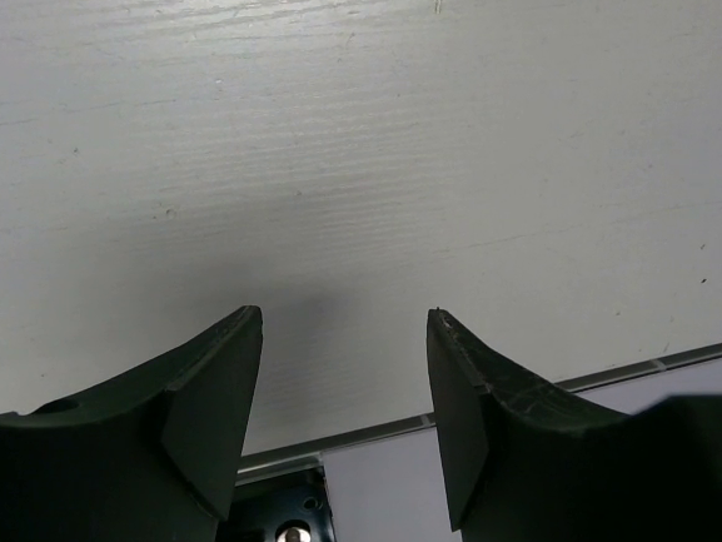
- Which is closer to the camera if you compare the point at (529, 304) and the point at (28, 513)? Format: JSON
- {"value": "point at (28, 513)"}
- Range to the point at (448, 3) in cm? Roughly is fine. Format: JSON
- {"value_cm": 20}
- From where this photo was taken, how far away is the point at (190, 453) in cm? Roughly is fine. Format: JSON
- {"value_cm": 9}
- Could you work out the distance between the point at (529, 304) and the point at (28, 513) in cm? Roughly is fine. Format: JSON
- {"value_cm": 25}
